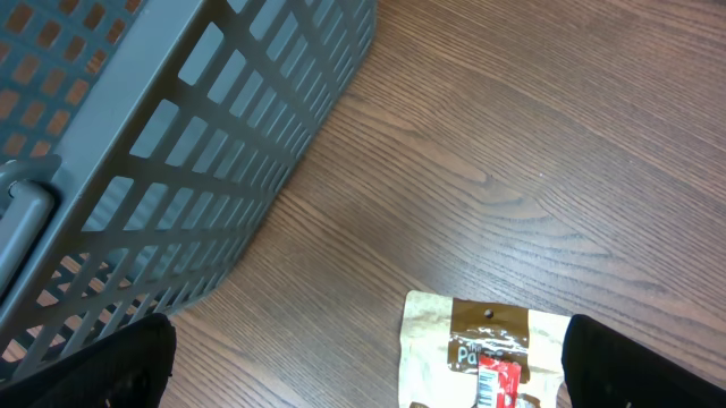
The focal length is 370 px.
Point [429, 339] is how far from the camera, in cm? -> 33.9
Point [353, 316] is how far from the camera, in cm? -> 36.8
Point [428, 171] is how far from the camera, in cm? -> 37.3
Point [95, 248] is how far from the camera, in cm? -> 15.5
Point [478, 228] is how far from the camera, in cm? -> 36.2
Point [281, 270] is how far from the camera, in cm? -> 38.1
